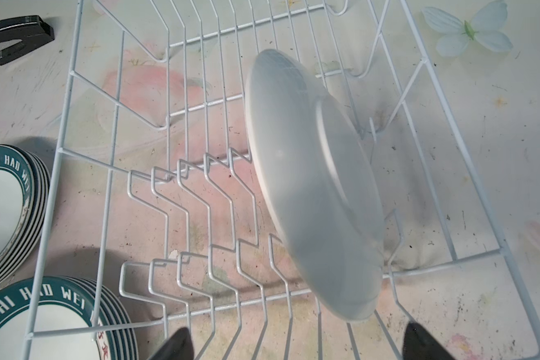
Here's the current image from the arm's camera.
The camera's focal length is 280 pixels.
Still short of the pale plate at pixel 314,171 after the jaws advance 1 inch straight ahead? yes
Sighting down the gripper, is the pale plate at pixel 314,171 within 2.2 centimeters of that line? no
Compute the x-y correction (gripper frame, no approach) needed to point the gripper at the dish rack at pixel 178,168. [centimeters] 14.3 centimeters left, then 5.4 centimeters down
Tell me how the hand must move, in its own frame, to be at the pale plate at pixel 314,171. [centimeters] 1.1 centimeters right, then 3.0 centimeters up, then 6.3 centimeters forward
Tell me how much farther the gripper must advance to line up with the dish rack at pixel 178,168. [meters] 0.258 meters
